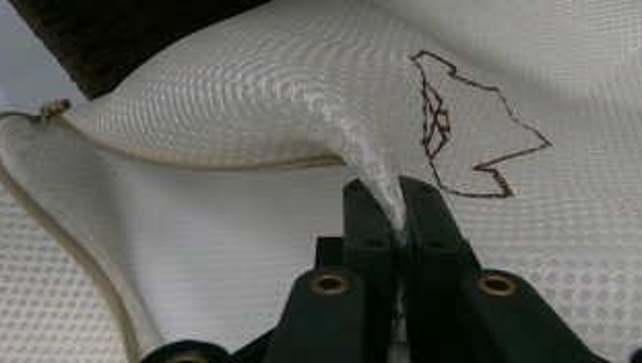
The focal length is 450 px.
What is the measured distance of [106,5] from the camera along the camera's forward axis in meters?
0.195

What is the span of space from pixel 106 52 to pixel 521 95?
19.1cm

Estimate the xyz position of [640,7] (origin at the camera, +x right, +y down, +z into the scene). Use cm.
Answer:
(17.3, -9.4, 23.4)

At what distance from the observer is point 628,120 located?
196 millimetres

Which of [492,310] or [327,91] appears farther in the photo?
[327,91]

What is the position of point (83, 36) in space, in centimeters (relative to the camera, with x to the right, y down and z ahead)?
(-10.0, -6.1, 19.7)

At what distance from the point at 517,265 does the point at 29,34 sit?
1.072 ft

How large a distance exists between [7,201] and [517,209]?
0.597ft

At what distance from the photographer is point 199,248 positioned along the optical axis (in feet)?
0.556

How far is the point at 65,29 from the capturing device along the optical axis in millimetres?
192

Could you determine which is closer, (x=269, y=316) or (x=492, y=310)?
(x=492, y=310)

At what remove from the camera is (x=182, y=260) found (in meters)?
0.169

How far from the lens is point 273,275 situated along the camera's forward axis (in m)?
0.158

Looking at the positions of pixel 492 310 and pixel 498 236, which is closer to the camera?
pixel 492 310

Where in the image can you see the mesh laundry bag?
[221, 83]

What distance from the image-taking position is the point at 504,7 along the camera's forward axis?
0.837 ft

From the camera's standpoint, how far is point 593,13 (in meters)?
0.240
